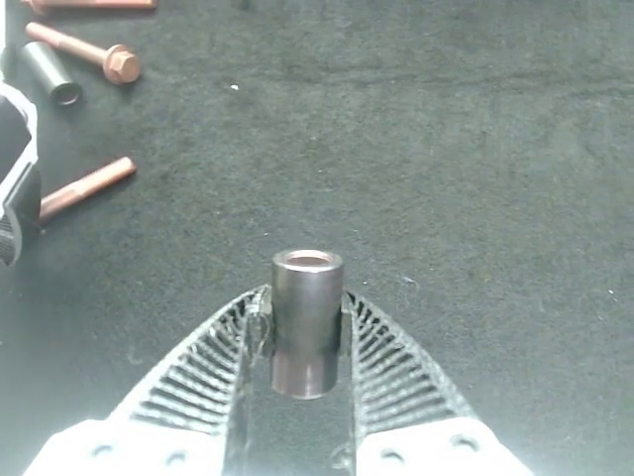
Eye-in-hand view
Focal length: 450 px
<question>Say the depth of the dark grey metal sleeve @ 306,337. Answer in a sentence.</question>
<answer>Measured from the camera, the dark grey metal sleeve @ 306,337 is 115 mm away.</answer>
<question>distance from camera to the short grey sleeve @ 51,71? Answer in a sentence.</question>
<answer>The short grey sleeve @ 51,71 lies at roughly 263 mm from the camera.</answer>
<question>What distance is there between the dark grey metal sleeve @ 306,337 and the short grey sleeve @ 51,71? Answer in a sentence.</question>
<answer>From the dark grey metal sleeve @ 306,337 to the short grey sleeve @ 51,71 it is 243 mm.</answer>
